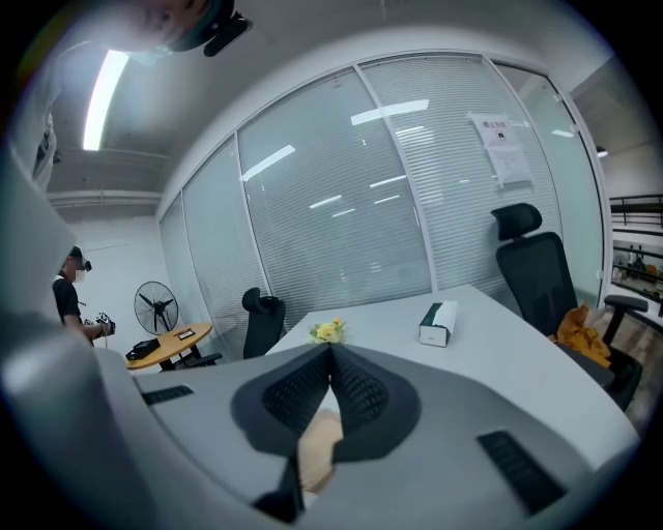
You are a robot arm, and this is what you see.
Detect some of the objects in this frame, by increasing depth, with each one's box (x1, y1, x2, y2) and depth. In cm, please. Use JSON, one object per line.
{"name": "green and white tissue box", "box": [420, 300, 458, 347], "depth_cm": 39.1}
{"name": "yellow flower bunch", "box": [309, 318, 345, 344], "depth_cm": 56.3}
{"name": "black mesh office chair", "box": [242, 288, 286, 359], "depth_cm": 95.8}

